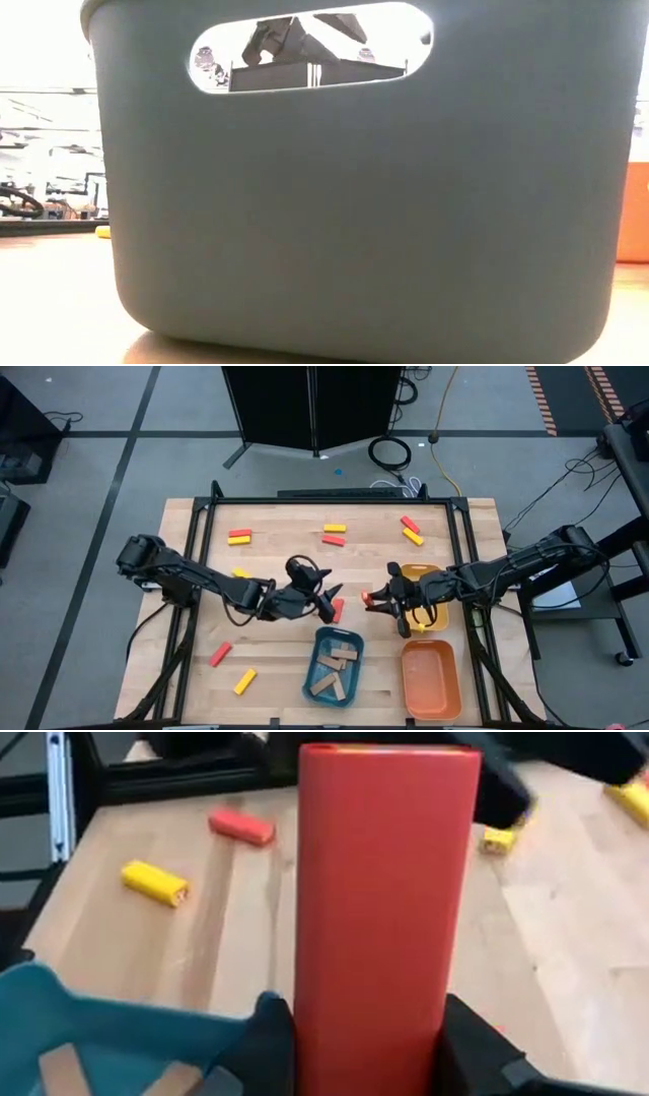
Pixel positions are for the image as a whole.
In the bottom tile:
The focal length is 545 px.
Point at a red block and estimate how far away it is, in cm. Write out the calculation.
Location: (384, 942)
Edges: (295, 959), (449, 963)
Span in the image = √((449 − 295)² + (963 − 959)²) = 154 px
Real span ≈ 2.4 cm
Depth = focal length × real span ÷ span in the image = 545 × 2.4 ÷ 154 = 8.5 cm
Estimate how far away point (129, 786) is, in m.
0.652
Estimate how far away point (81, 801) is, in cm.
64.3
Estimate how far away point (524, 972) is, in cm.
38.2
